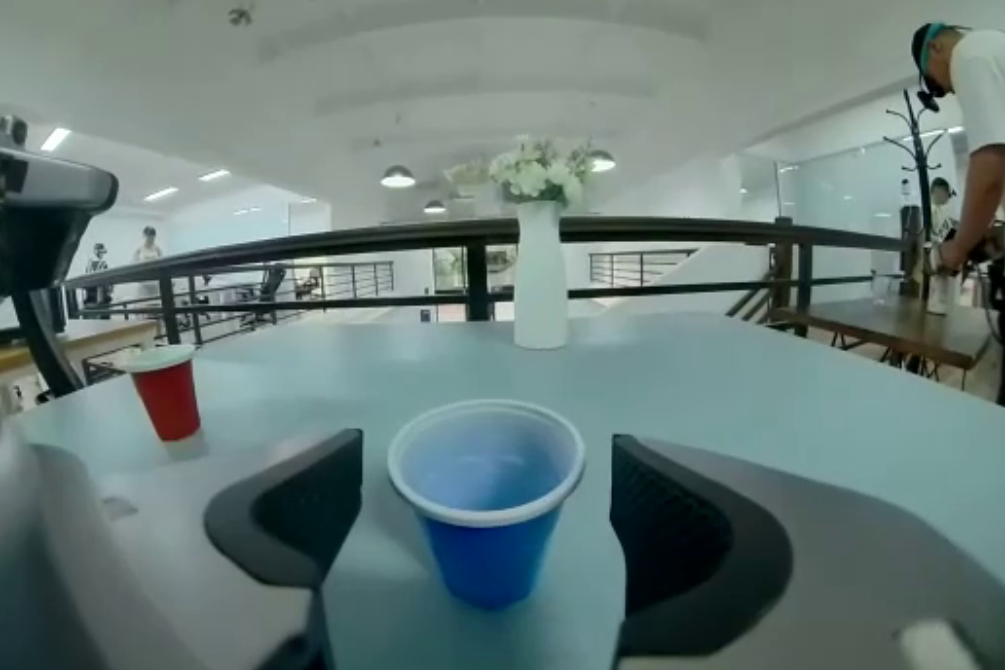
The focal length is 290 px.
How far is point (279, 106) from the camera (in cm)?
321.1
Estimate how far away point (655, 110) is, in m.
3.904
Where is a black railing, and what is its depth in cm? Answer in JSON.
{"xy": [474, 234], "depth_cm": 86.9}
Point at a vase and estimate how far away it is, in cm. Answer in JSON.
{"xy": [540, 261], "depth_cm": 47.9}
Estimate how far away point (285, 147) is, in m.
3.714
